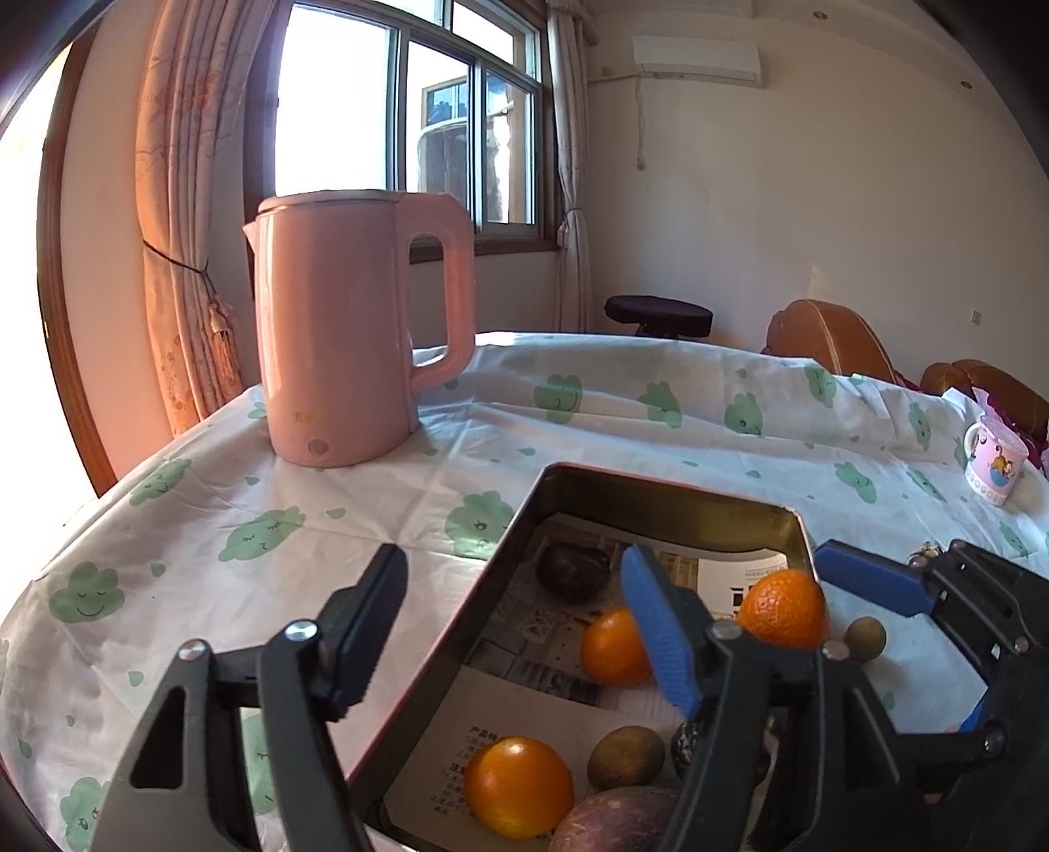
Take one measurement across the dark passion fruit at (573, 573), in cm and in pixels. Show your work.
True size ≈ 3.7 cm
Edge pixels: (535, 566), (609, 580)
Apparent size = √((609 − 535)² + (580 − 566)²) = 75 px
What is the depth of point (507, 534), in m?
0.171
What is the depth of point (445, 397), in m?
0.391
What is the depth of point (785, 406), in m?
0.345
